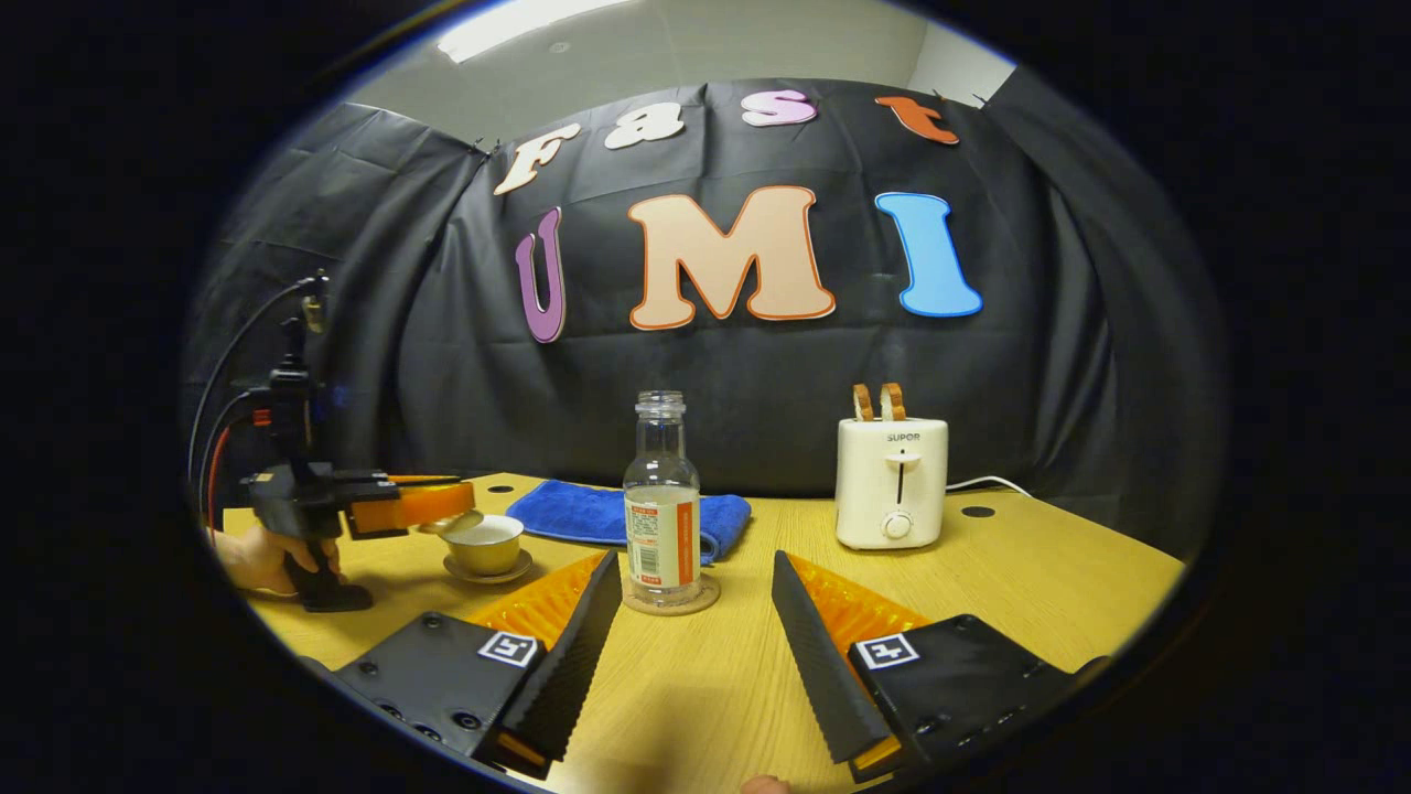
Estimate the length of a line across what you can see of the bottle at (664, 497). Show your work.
Actual span ~ 5.8 cm
Opposite edges: (625, 499), (699, 497)
Span in the image = sqrt((699 - 625)**2 + (499 - 497)**2) = 74 px
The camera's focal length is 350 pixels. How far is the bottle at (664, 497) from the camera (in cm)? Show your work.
Distance from the camera = focal length * actual span / span in the image = 350 * 5.8 / 74 = 27.4 cm
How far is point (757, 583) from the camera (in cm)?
29.8
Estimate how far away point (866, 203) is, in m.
0.505
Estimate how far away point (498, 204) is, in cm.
75.4
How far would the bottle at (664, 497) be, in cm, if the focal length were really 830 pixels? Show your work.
Distance from the camera = focal length * actual span / span in the image = 830 * 5.8 / 74 = 65.1 cm
